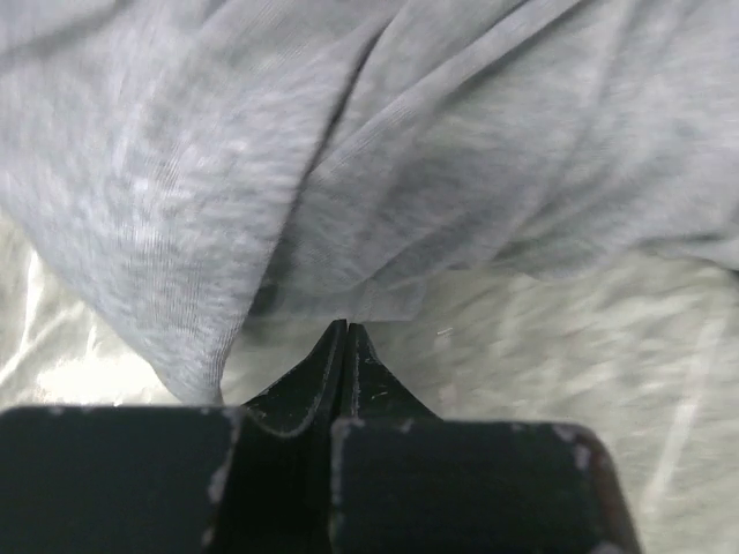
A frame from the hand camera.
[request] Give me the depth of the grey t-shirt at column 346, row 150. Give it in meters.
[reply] ~0.152 meters
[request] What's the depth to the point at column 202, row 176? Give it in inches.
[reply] ~5.5 inches
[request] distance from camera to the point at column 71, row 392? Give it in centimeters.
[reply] ~15.7 centimeters
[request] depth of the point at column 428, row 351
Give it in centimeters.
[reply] ~18.4 centimeters
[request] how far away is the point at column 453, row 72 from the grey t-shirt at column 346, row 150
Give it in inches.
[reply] ~1.9 inches
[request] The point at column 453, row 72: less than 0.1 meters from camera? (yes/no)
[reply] no
